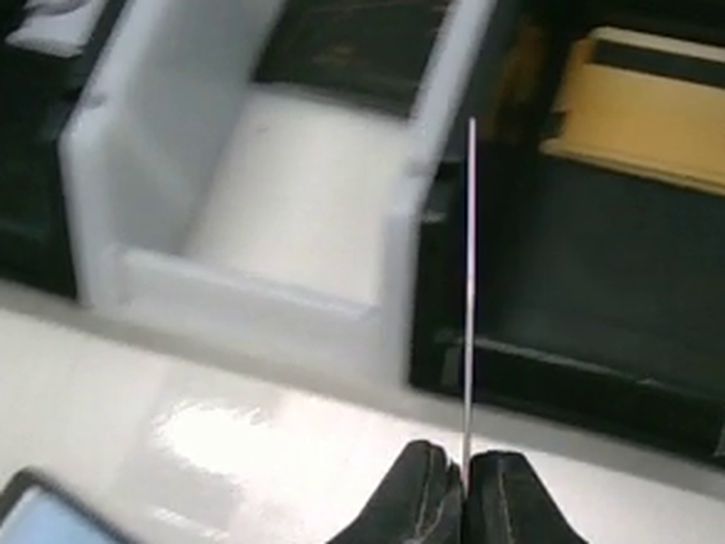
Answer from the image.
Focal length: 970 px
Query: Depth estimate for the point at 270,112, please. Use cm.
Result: That's 41.0 centimeters.
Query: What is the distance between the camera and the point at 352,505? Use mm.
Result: Close to 341 millimeters.
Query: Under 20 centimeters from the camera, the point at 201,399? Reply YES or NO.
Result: NO.
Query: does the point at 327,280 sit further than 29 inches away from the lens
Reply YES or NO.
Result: NO.
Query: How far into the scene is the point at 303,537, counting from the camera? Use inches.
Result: Around 13.4 inches.
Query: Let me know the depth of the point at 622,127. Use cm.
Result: Roughly 36.4 centimeters.
